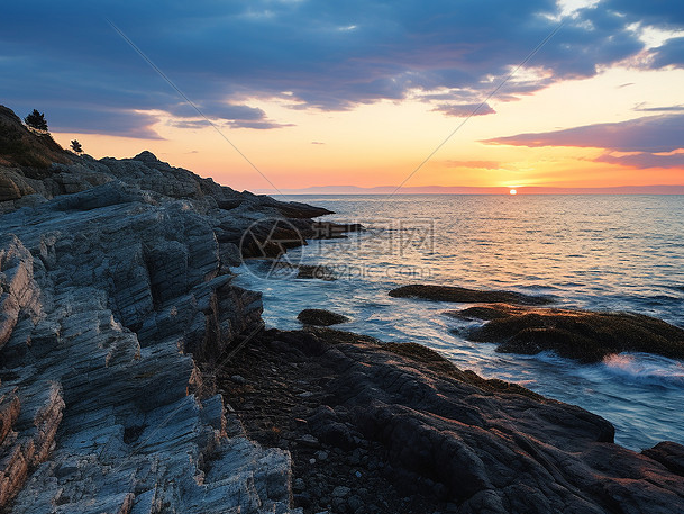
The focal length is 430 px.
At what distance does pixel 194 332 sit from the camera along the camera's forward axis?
50.6 ft

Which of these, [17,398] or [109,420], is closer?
[17,398]

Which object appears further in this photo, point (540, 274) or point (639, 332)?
point (540, 274)

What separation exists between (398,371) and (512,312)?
15.4 metres

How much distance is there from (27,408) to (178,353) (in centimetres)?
394

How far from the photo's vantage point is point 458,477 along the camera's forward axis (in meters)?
9.91

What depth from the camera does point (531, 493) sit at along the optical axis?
9.33 m

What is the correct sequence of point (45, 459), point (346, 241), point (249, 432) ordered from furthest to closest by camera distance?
point (346, 241)
point (249, 432)
point (45, 459)

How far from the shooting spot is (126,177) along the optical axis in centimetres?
6362

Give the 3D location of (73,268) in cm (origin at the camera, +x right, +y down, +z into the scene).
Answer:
(-893, 38, 1421)

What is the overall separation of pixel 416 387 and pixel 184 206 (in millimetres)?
13380

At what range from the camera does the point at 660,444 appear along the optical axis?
12.4 meters

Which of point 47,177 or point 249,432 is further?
point 47,177

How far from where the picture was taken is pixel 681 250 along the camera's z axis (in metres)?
60.2

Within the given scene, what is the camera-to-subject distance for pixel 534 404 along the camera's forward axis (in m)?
14.1

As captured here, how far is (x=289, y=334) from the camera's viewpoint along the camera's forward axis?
847 inches

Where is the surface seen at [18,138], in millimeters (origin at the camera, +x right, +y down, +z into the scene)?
(-37150, -13530, 48752)

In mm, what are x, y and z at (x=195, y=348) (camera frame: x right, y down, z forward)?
(-5223, 3251, 15365)

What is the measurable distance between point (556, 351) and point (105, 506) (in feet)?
68.7

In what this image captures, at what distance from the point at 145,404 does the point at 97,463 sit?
2180mm

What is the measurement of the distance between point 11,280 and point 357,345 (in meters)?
12.7

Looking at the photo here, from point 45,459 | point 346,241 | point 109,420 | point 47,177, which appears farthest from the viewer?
point 346,241

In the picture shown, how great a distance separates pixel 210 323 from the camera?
1707 centimetres
